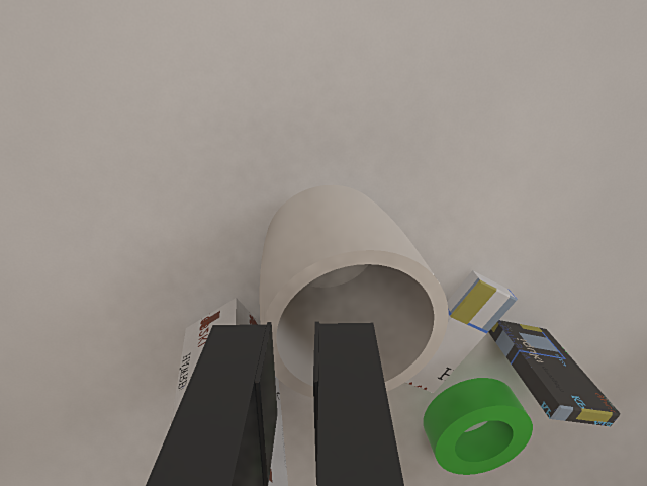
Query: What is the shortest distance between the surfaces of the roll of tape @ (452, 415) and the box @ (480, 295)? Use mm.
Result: 13mm.
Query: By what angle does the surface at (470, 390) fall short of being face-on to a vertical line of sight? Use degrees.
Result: 90 degrees.
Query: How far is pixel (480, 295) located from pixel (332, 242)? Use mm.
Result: 102mm.
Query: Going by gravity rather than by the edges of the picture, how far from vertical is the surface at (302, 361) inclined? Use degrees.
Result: 1 degree.
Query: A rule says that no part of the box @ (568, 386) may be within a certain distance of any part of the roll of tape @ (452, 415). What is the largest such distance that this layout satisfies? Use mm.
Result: 29mm.
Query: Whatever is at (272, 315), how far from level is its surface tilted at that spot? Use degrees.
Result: 1 degree.
